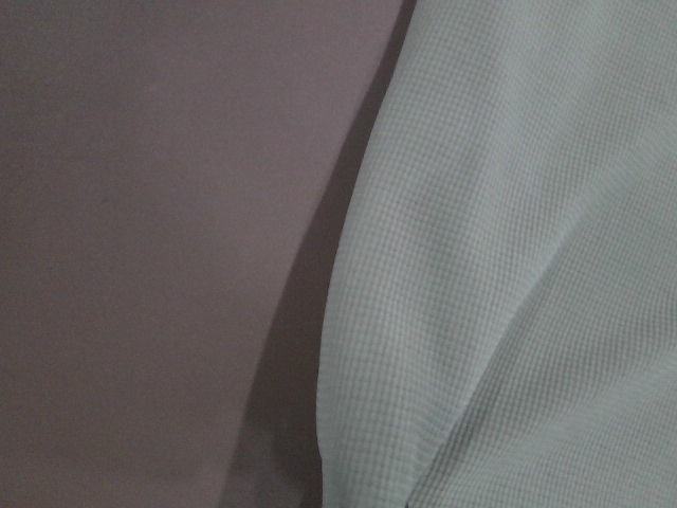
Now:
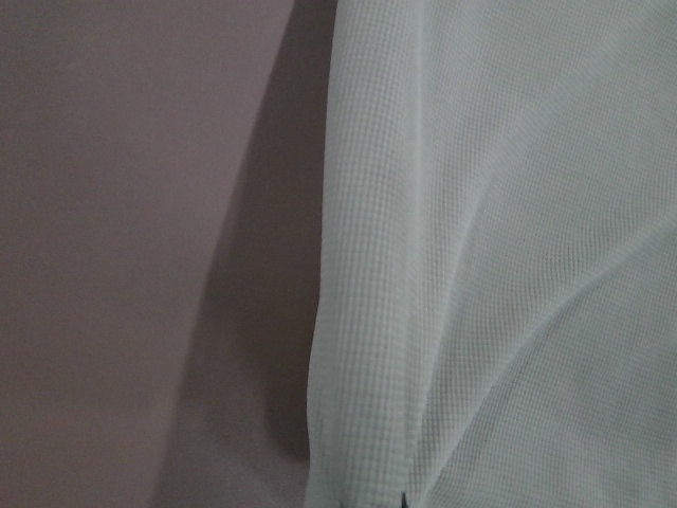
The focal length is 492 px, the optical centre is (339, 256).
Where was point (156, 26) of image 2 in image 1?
[239, 40]
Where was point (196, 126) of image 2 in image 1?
[282, 152]
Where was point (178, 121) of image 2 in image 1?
[262, 146]
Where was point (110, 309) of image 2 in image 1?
[184, 363]
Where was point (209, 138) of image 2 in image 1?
[297, 165]
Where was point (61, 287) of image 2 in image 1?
[131, 337]
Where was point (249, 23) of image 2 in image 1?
[342, 35]
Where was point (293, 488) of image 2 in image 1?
out of view
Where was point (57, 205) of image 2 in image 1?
[128, 243]
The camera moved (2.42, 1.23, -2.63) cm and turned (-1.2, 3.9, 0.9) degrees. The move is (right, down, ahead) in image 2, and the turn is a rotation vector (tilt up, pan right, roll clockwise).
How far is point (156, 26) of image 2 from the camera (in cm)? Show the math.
Same point in image 1: (239, 40)
Lens distortion: small
Corrected for the turn = (239, 40) rotated by (1.2, -3.9, -0.9) degrees = (199, 26)
Disparity in x = 199 − 156 = 43 px
Pixels from centre = 199 − 339 = -140 px
Depth = (focal length × move right − pixels from centre × move ahead) / disparity = (492 × 2.42 − (-140) × (-2.63)) / 43 = (1190.64 − 368.2) / 43 = 822.44 / 43 = 19.1 cm
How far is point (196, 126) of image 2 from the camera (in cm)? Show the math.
Same point in image 1: (282, 152)
Lens distortion: small
Corrected for the turn = (282, 152) rotated by (1.2, -3.9, -0.9) degrees = (246, 141)
Disparity in x = 246 − 196 = 50 px
Pixels from centre = 246 − 339 = -93 px
Depth = (focal length × move right − pixels from centre × move ahead) / disparity = (492 × 2.42 − (-93) × (-2.63)) / 50 = (1190.64 − 244.59) / 50 = 946.05 / 50 = 18.9 cm
